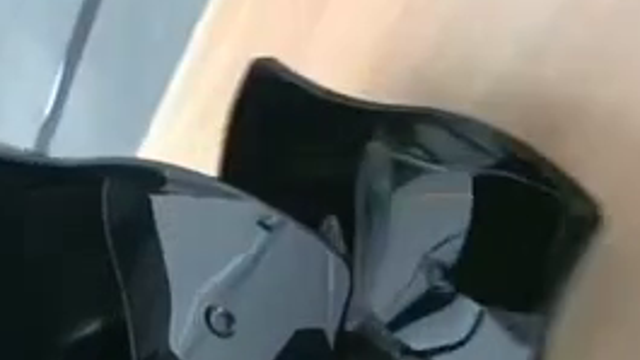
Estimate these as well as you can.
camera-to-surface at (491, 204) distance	134 millimeters.
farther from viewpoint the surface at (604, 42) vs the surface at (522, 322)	The surface at (604, 42).
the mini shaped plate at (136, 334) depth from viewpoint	118 millimeters.
